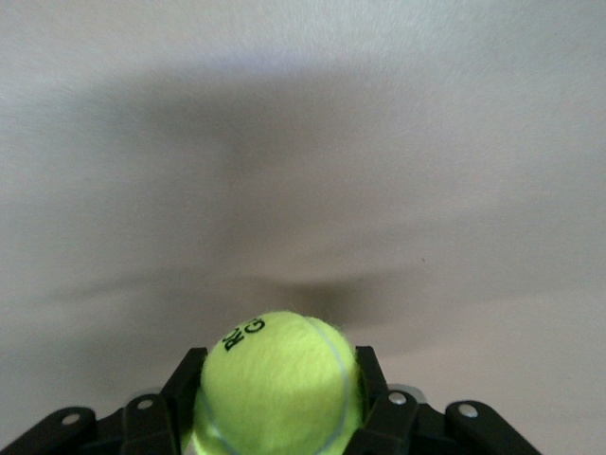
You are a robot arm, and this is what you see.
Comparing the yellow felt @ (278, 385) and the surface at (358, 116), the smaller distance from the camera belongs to the yellow felt @ (278, 385).
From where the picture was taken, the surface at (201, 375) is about 14 cm away.
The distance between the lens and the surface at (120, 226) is 17 cm.
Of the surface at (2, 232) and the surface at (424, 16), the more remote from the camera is the surface at (2, 232).
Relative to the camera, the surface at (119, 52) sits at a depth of 14 cm.
